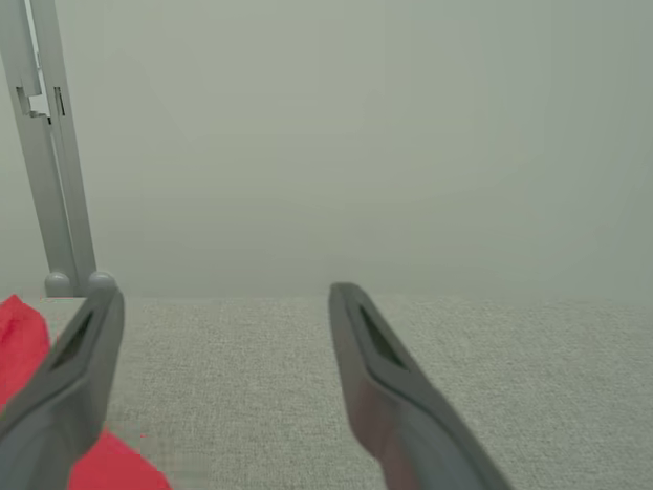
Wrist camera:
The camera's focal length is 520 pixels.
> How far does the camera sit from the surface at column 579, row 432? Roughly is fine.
Estimated at 32 centimetres.
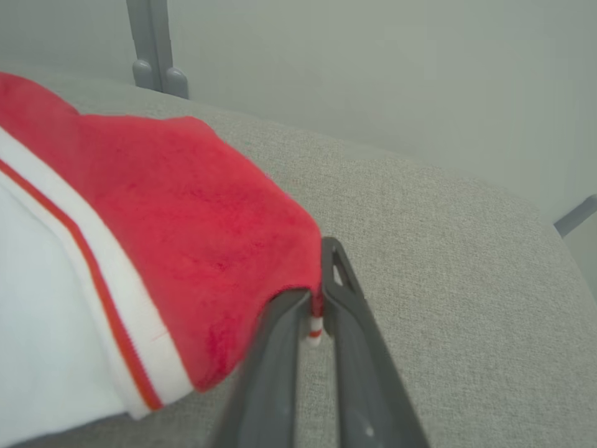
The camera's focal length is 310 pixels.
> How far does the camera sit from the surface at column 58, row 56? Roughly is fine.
Estimated at 61 centimetres.
